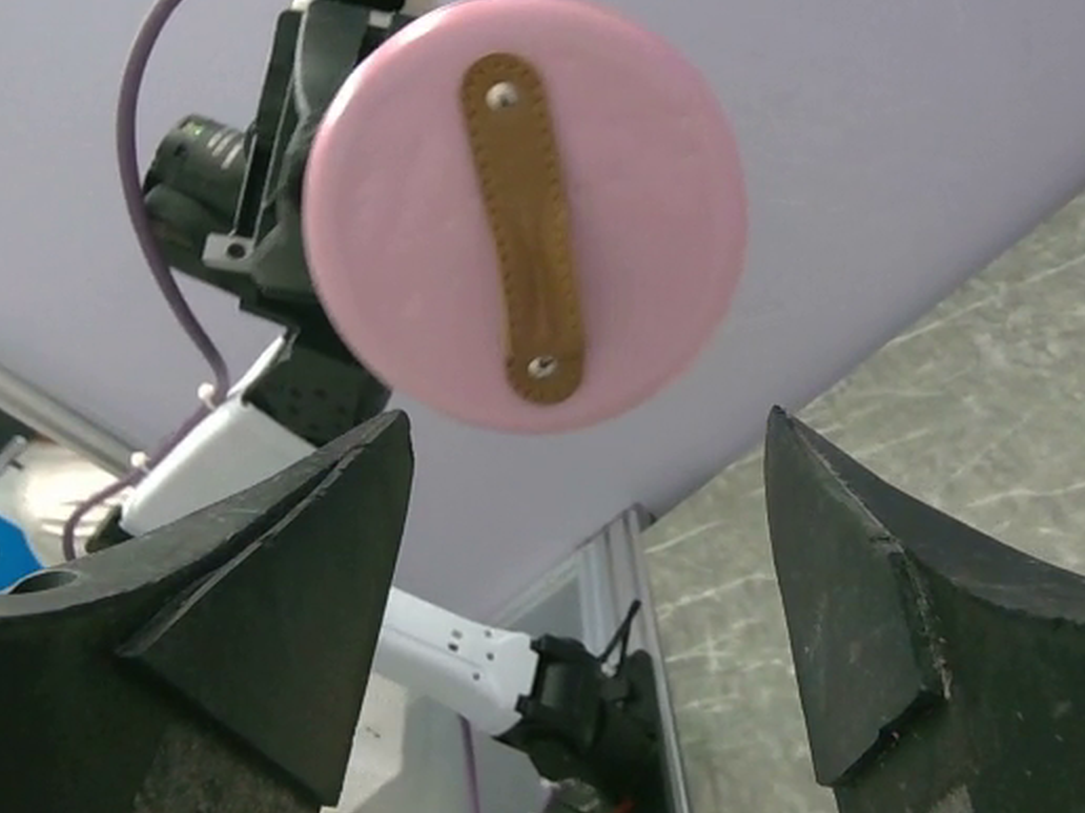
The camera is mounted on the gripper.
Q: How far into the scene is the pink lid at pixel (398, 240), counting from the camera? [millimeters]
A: roughly 193 millimeters
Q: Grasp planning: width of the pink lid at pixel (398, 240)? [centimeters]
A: roughly 10.4 centimeters
